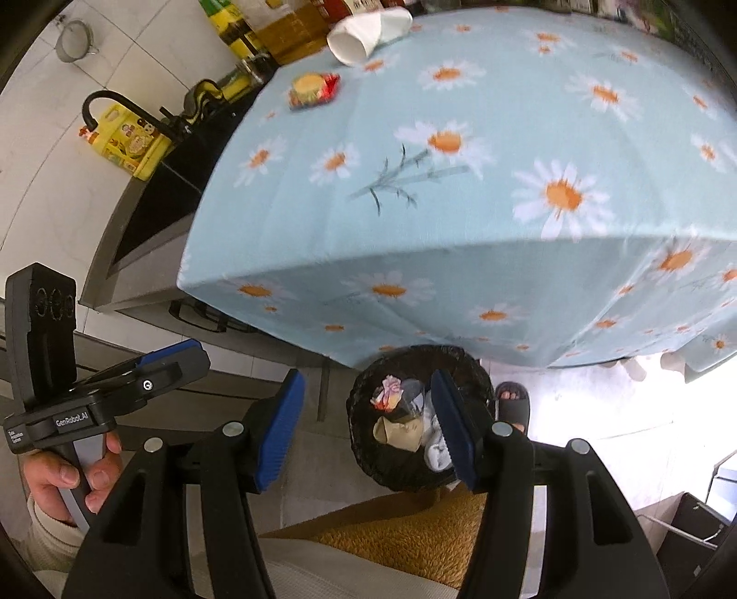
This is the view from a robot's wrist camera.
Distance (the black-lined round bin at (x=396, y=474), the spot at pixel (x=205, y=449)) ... 0.441 m.
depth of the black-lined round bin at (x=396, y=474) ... 0.416 m.
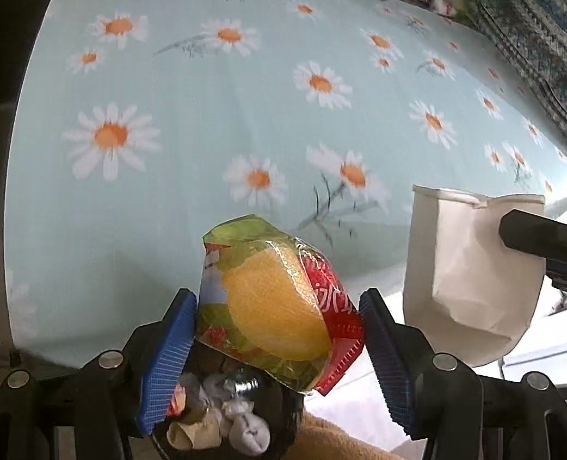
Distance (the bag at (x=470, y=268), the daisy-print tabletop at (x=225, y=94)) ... 0.207 m.
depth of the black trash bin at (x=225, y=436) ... 0.497 m.
